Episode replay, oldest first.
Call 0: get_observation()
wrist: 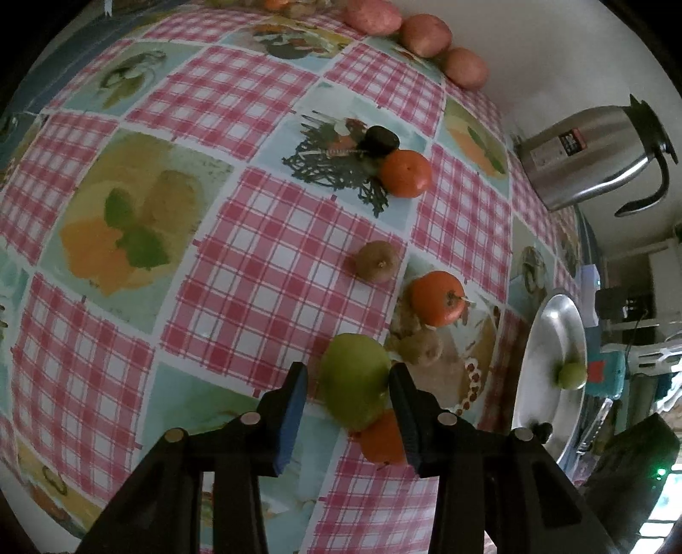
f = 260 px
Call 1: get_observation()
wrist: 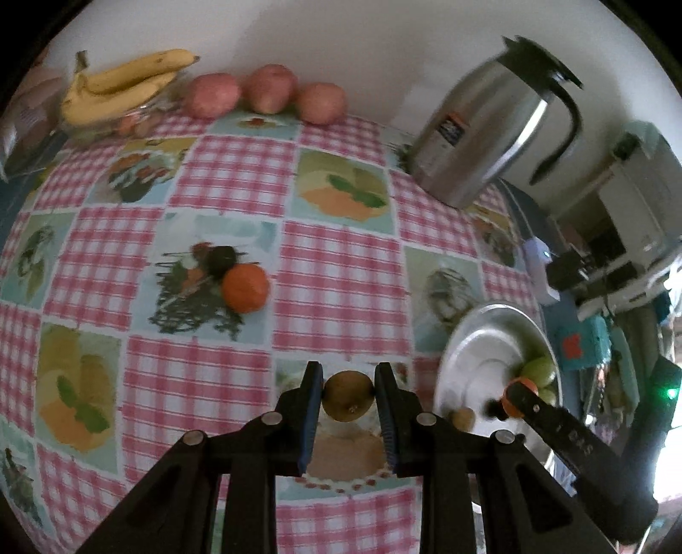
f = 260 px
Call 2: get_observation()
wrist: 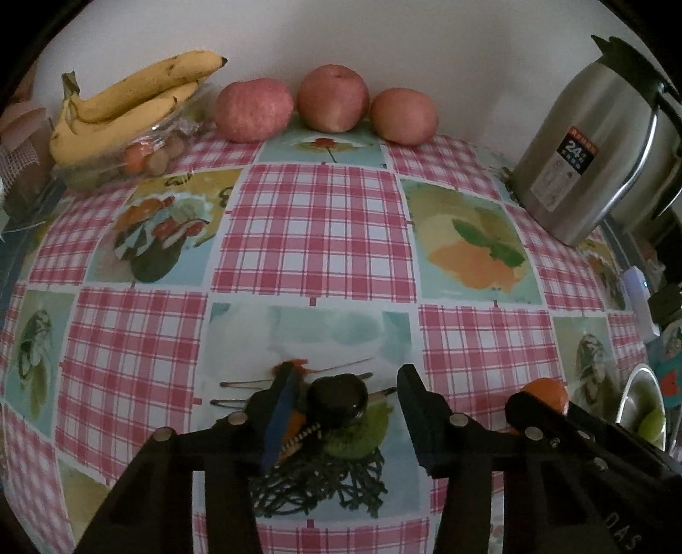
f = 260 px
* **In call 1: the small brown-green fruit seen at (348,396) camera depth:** 111 millimeters
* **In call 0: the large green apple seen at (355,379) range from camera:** 121 millimeters
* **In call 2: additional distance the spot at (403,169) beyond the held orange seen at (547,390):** 112 millimeters
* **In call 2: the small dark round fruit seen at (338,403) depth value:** 106 millimeters
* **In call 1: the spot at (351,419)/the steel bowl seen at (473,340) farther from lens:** the steel bowl seen at (473,340)
